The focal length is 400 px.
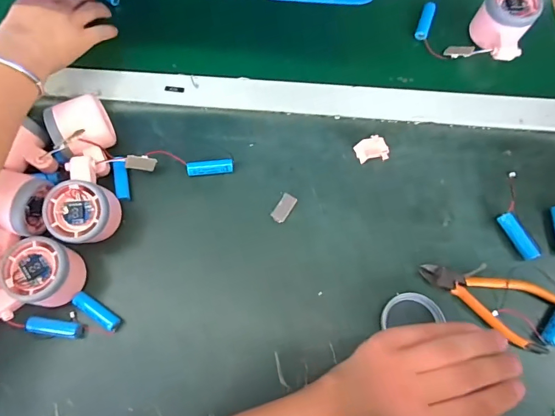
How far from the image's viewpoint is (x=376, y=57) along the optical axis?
506 millimetres

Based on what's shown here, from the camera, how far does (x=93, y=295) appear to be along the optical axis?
1.256ft

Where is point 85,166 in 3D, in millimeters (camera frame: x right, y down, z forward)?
(-188, -41, 379)

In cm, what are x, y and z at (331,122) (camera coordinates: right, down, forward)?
(6.2, -9.8, 46.0)

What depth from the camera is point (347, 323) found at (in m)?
0.387

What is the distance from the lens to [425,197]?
437 mm

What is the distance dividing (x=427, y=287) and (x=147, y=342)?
277 millimetres

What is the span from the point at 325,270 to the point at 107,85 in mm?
334

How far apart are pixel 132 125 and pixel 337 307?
0.976ft

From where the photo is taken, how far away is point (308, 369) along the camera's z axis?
14.67 inches

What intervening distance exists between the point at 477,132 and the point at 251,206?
26.5 cm

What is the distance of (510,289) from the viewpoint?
0.398 m

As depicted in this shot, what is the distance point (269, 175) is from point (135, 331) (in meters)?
0.209

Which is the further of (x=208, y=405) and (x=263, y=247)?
(x=263, y=247)

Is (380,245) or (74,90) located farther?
(74,90)

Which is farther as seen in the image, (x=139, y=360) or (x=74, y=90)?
(x=74, y=90)

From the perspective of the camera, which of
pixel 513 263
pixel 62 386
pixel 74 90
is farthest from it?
pixel 74 90

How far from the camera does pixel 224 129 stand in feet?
1.460

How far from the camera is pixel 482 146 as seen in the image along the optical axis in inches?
17.70

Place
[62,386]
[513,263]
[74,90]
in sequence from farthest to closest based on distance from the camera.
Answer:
[74,90] → [513,263] → [62,386]

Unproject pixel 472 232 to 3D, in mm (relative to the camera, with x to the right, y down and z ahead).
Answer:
(203, 25, 426)

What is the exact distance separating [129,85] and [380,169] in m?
0.308

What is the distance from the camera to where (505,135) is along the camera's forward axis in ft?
1.519
